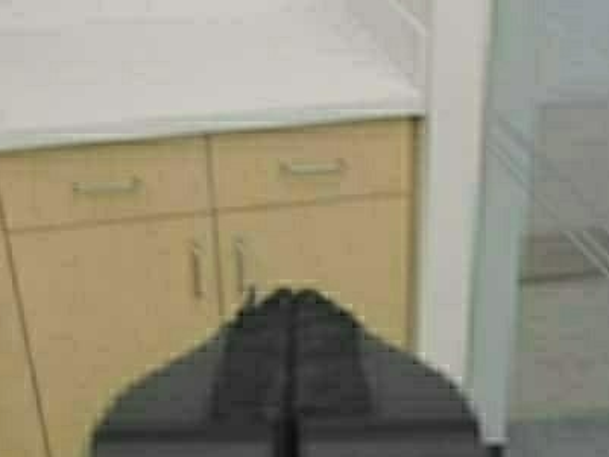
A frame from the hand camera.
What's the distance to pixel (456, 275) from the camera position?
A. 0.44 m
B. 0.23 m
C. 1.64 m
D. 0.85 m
C. 1.64 m
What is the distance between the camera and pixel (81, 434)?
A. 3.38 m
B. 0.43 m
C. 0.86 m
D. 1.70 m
D. 1.70 m
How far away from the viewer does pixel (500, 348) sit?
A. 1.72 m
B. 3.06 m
A. 1.72 m
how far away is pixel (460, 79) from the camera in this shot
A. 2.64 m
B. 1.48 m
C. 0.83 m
B. 1.48 m
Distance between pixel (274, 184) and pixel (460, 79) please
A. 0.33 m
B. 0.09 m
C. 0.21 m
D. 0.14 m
A. 0.33 m
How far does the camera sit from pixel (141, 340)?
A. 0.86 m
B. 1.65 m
B. 1.65 m
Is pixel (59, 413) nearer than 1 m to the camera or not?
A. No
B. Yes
A. No
